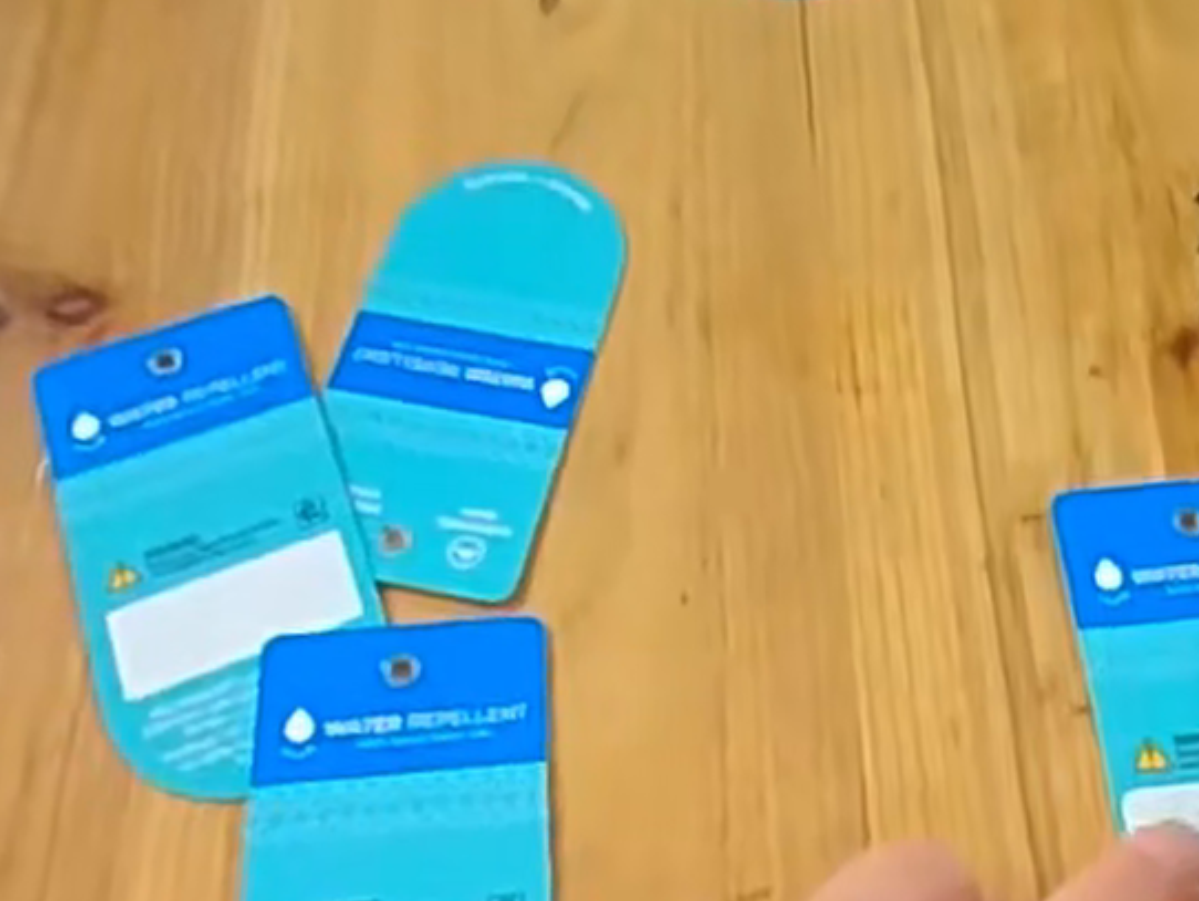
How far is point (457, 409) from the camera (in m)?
0.315
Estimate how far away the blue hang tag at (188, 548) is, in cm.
29.6
